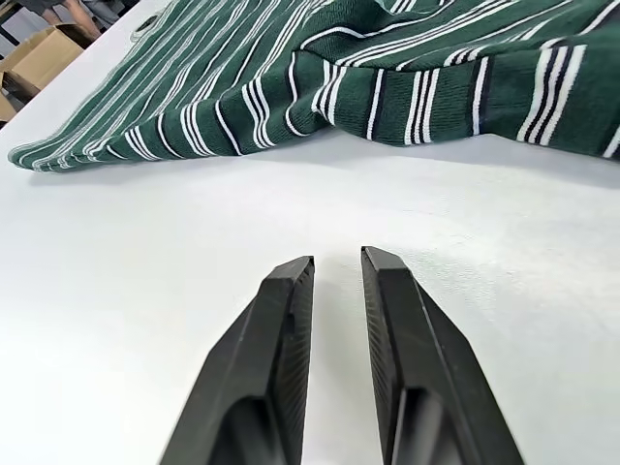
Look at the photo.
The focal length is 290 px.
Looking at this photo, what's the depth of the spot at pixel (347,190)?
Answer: 13.8 cm
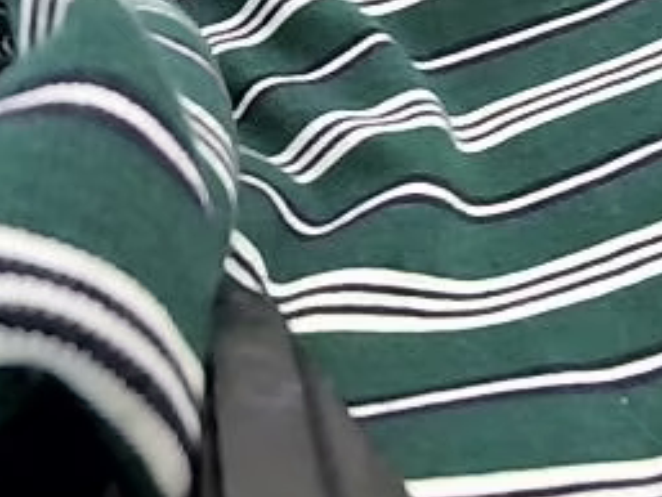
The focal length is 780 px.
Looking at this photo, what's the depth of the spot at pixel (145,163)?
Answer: 6.2 cm
